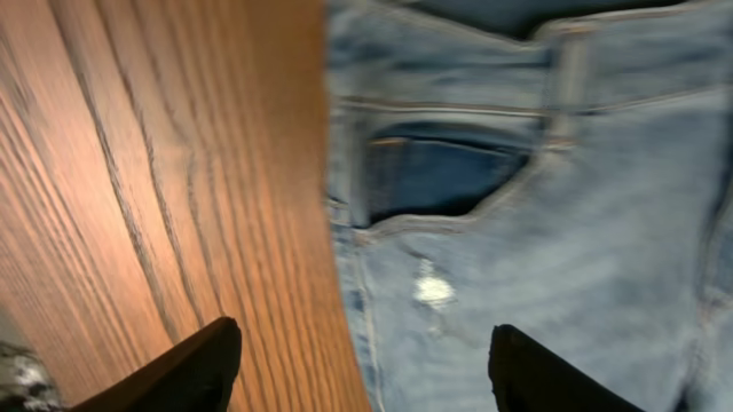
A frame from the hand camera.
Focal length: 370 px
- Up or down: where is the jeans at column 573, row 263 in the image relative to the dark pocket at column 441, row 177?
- down
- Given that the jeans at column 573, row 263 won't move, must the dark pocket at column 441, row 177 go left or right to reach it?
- right
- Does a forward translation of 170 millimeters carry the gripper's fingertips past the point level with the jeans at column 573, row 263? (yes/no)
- yes
